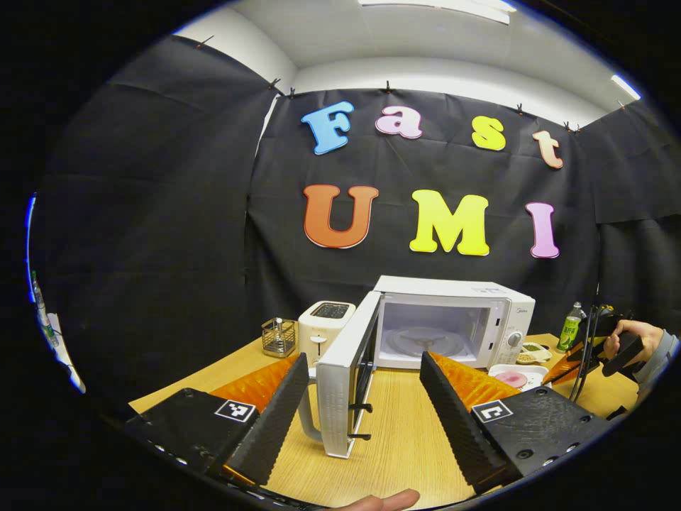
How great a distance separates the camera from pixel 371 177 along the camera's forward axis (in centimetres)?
87.1

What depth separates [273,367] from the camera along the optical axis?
0.389ft

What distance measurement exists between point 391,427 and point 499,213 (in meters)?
0.919

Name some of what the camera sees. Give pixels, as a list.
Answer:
- wooden table (403, 440)
- microwave (460, 319)

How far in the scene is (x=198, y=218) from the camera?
0.695 meters

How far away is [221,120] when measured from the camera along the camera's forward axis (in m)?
0.674

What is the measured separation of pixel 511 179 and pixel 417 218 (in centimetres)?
50.2

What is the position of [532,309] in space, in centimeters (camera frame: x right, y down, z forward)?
(43.3, 14.1, 36.8)

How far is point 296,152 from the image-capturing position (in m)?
0.907

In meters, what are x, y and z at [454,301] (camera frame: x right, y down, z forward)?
(0.244, 0.114, 0.438)

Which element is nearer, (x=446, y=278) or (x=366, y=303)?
(x=366, y=303)

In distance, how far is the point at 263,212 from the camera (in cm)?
90.3

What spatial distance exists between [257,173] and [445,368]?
3.407ft

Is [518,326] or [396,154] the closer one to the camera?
[518,326]

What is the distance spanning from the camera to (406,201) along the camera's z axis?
2.780 feet

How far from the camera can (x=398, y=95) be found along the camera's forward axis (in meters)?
0.825

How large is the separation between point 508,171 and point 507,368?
902 mm
